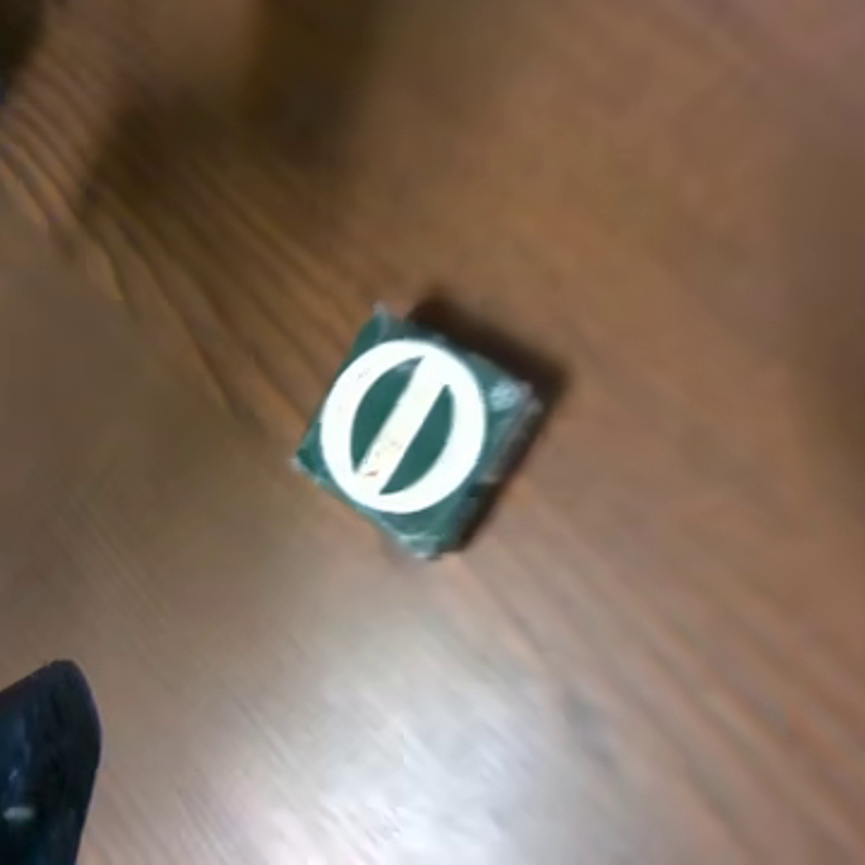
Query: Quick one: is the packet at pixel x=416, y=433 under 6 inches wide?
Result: yep
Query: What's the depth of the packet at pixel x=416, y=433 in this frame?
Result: 10.0 inches
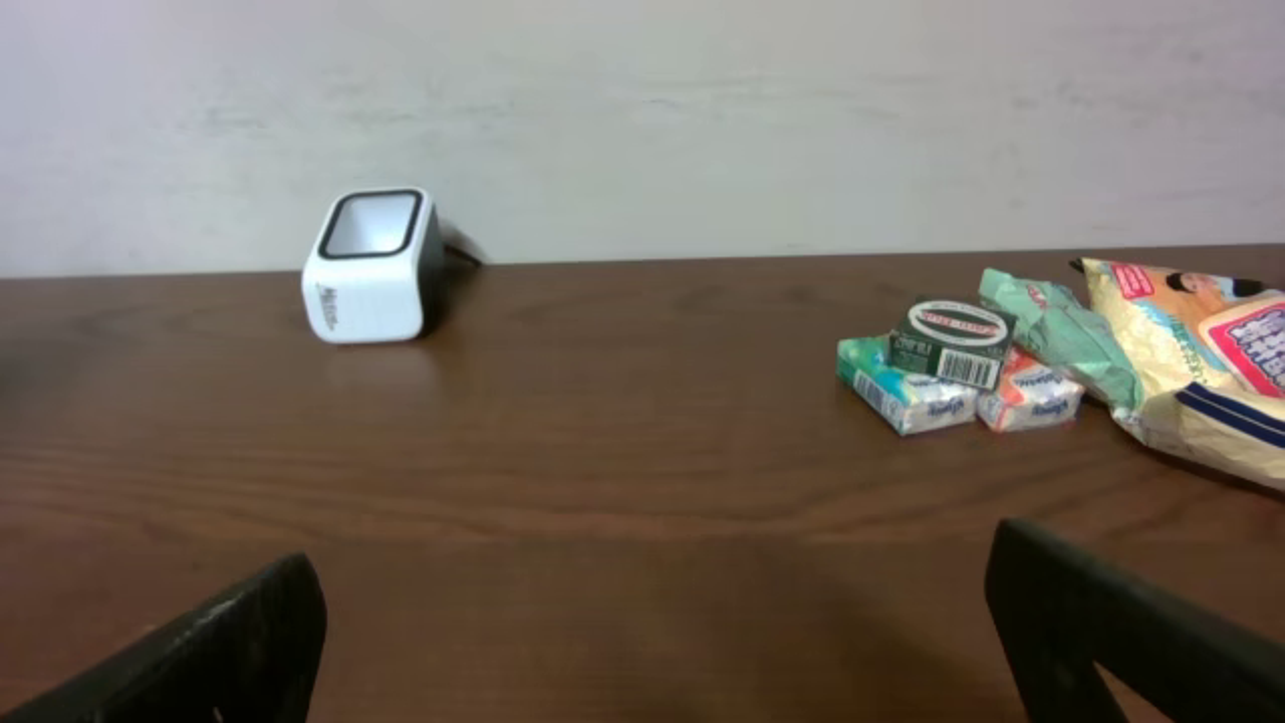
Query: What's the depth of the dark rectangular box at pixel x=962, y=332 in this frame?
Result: 14.9 inches
